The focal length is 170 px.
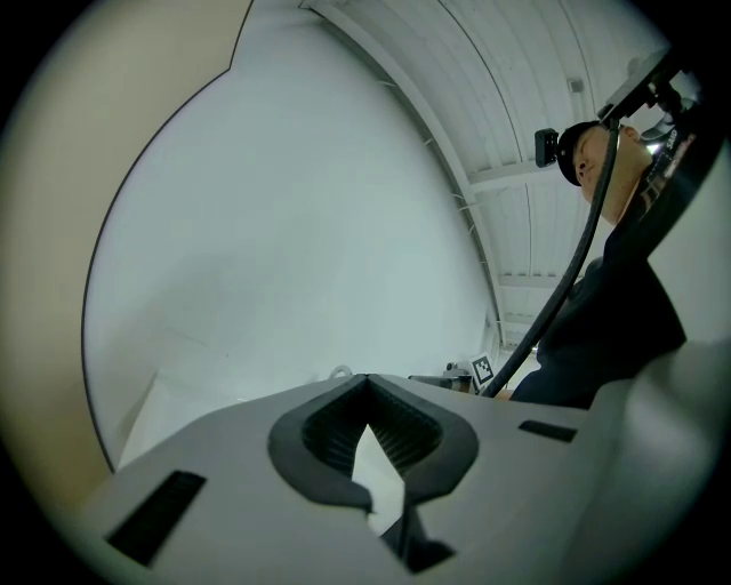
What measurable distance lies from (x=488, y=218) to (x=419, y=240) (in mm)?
1377

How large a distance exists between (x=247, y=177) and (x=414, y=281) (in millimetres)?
981

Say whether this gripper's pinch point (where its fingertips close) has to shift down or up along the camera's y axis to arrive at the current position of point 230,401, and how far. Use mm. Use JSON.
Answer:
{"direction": "down", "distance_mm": 304}

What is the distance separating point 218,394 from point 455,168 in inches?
80.75

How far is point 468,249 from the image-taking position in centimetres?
189.9

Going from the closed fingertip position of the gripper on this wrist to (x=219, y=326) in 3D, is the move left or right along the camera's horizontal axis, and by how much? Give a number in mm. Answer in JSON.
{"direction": "left", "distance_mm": 425}

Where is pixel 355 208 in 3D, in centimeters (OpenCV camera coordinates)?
(-3.9, -36.2, 72.5)

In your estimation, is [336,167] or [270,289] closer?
[270,289]

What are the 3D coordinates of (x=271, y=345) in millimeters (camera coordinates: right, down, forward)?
(-307, 184, 512)

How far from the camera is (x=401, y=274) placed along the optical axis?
3.171 ft

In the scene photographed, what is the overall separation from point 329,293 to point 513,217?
2.181m

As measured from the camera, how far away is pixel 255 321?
18.82 inches

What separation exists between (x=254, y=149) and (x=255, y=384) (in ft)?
2.575

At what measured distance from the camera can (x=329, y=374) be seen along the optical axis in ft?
2.177

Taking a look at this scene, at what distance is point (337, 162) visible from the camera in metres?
0.643

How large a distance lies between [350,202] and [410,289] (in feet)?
2.012

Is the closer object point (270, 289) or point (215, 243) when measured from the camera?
point (215, 243)

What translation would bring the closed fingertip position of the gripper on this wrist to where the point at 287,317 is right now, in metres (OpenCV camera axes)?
(-0.269, 0.039, 0.439)

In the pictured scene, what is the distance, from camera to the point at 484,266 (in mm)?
2219

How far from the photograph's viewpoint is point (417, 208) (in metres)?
1.072

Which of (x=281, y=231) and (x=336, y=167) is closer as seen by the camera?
(x=281, y=231)

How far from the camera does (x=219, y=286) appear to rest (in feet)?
1.333

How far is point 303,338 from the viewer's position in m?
0.588

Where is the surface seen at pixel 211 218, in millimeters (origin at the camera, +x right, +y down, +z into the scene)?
(-434, -202, 374)

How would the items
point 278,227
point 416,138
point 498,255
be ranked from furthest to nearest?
point 498,255
point 416,138
point 278,227

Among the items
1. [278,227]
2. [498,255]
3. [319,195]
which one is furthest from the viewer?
[498,255]

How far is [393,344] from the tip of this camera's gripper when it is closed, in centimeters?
88.8
